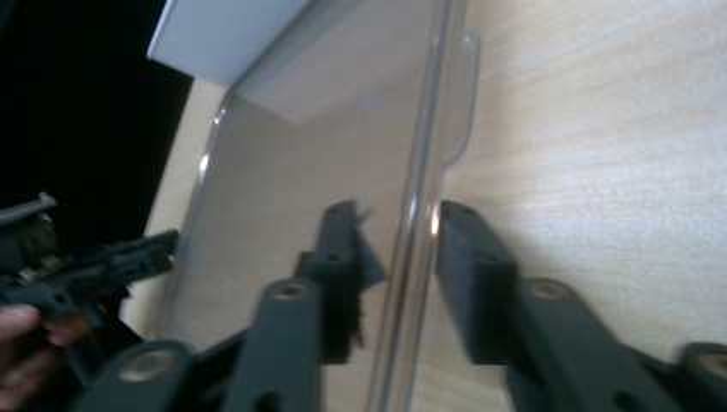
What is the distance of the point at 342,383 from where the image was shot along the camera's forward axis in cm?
13.3

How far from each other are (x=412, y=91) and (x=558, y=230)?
100 millimetres

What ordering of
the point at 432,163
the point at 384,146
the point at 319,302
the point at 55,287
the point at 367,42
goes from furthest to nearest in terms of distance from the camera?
the point at 55,287
the point at 367,42
the point at 384,146
the point at 432,163
the point at 319,302

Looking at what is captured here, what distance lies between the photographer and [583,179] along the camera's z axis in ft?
0.330

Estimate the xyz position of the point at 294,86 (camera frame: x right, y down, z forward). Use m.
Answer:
(-0.050, -0.086, 0.269)

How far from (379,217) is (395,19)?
104mm

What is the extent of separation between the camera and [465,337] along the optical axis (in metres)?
0.078

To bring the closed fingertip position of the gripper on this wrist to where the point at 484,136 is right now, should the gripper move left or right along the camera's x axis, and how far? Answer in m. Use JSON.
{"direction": "right", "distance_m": 0.027}

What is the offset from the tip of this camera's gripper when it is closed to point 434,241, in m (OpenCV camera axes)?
(0.014, 0.005, 0.004)

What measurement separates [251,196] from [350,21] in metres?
0.143

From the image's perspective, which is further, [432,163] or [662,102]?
[432,163]

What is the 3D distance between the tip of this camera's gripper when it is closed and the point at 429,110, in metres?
0.053

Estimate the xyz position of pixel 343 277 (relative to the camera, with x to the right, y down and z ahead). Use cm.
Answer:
(-0.4, 1.5, 7.6)

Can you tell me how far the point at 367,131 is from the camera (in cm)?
18.5

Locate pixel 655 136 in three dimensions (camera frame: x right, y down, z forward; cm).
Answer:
(7.1, -1.7, 9.0)

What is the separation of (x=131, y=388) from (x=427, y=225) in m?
0.089

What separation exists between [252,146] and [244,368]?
10.88 inches

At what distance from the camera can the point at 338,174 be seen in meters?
0.197

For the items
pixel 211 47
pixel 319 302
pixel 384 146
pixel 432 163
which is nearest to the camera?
pixel 319 302

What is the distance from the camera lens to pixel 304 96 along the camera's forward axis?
0.252 meters

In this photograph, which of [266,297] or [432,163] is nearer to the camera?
[266,297]

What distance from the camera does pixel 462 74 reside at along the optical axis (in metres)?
0.133

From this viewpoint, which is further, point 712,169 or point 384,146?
point 384,146

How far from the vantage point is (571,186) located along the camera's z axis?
0.336 ft

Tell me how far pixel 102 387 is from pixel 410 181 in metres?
0.110

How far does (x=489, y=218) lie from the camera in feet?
0.314

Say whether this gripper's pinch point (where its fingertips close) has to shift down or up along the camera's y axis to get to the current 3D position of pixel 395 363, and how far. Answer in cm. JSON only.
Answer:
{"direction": "down", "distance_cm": 3.7}
